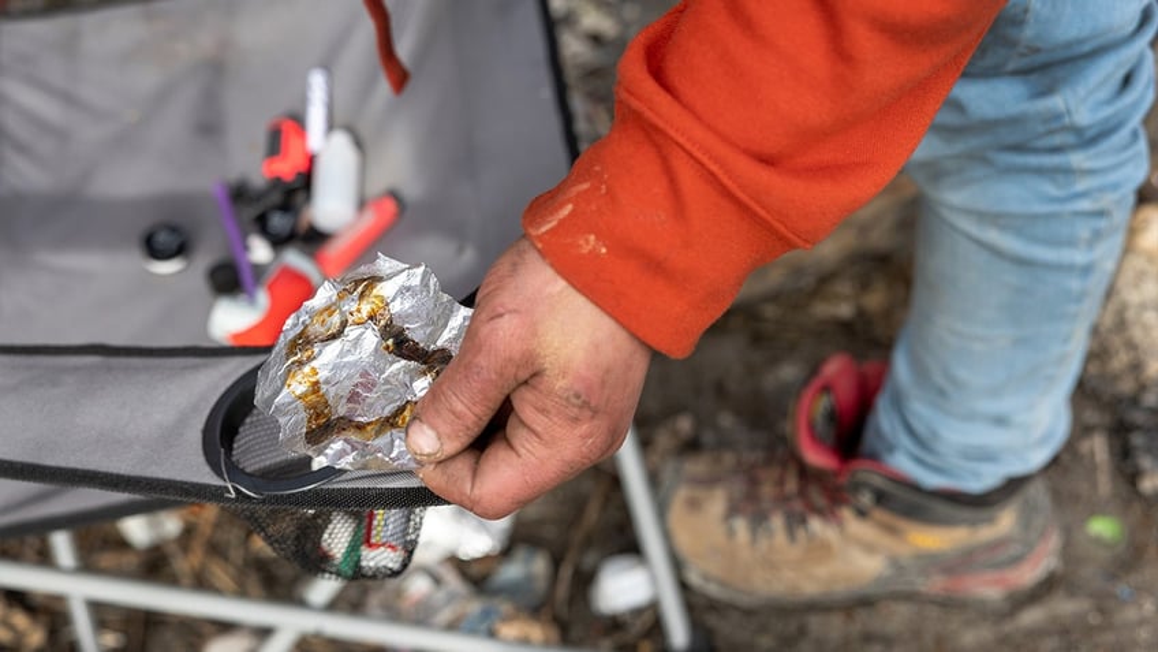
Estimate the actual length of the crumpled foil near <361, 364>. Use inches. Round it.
5 in
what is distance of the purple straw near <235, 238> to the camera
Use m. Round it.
1.10 m
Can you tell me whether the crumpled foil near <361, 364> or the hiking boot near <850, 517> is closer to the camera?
the crumpled foil
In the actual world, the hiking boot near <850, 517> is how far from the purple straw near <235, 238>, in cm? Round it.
50 cm
